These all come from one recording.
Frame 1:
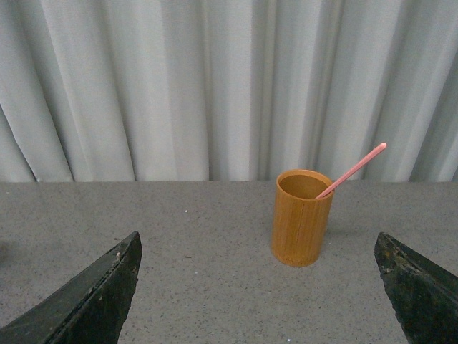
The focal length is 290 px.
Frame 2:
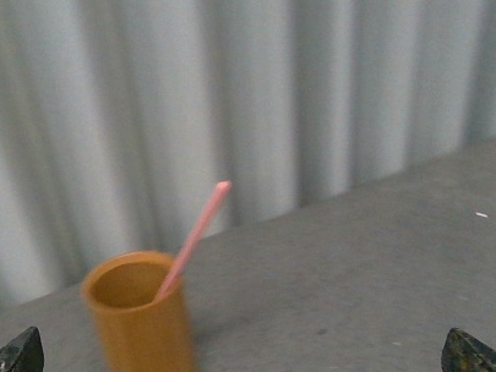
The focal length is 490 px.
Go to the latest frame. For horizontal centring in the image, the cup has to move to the right.
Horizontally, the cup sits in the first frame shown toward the right.
